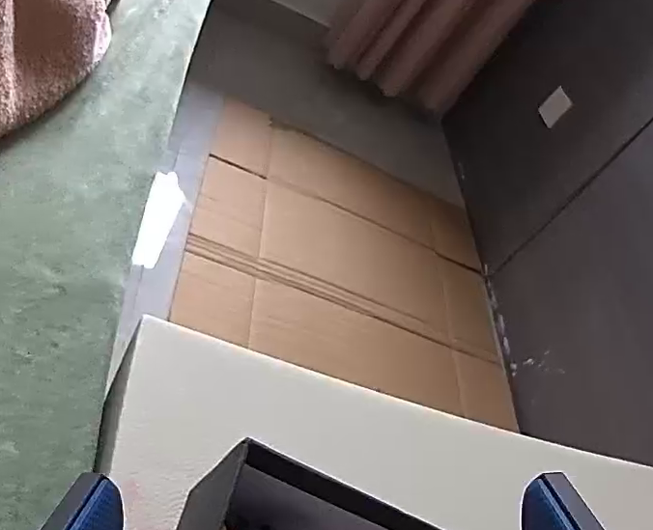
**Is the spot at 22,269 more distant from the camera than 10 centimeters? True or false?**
true

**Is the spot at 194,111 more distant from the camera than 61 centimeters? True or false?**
true

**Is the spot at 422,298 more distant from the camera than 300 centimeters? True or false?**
false

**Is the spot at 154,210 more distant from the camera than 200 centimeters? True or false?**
false

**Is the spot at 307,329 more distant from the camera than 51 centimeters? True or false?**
true

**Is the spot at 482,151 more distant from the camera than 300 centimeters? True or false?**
false

